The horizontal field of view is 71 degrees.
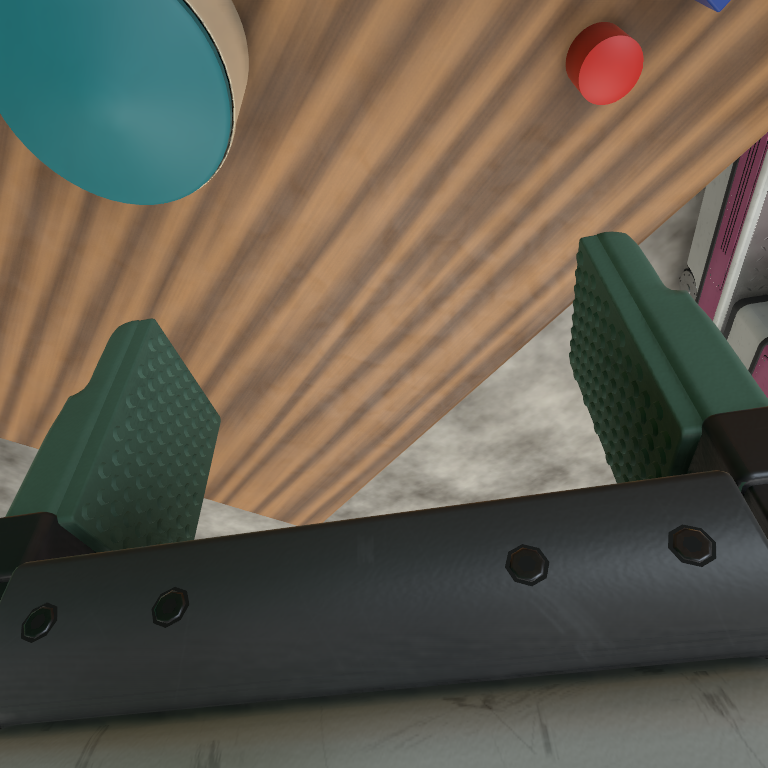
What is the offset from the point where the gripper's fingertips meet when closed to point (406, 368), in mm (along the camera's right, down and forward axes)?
(32, -9, 563)

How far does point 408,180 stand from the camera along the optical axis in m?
0.513

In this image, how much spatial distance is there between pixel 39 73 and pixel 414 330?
0.423 metres

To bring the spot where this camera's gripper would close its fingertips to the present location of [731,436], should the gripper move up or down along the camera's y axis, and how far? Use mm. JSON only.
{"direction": "down", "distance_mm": 18}

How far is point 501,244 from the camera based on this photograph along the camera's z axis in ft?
1.854

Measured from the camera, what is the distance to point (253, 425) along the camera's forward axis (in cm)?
77.1

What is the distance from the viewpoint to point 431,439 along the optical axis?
2.068 meters

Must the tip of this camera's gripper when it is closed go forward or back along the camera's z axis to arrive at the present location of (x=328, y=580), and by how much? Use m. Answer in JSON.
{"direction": "back", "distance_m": 0.067}

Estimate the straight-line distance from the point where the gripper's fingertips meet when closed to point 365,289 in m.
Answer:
0.482

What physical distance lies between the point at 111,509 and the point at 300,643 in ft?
0.182

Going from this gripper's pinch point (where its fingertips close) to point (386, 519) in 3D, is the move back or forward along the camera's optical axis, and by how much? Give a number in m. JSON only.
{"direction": "back", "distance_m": 0.063}

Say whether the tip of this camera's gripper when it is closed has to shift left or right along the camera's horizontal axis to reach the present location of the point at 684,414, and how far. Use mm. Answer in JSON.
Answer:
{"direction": "right", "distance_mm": 46}

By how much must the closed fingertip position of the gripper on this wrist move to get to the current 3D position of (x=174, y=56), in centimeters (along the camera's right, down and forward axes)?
(-12.6, -19.1, 19.8)

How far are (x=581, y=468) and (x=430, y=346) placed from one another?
1.783 meters

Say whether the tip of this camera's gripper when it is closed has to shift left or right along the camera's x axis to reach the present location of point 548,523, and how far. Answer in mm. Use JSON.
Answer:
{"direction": "right", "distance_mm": 22}

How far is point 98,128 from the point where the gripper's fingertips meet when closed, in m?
0.331

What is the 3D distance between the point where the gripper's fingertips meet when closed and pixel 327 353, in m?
0.547

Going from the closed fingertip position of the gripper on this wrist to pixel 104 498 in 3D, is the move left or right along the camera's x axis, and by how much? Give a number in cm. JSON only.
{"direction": "left", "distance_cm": 4.7}

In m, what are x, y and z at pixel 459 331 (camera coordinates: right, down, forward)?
(0.092, -0.064, 0.651)

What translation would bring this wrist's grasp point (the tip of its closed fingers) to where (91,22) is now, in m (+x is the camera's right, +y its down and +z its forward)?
(-0.169, -0.202, 0.184)
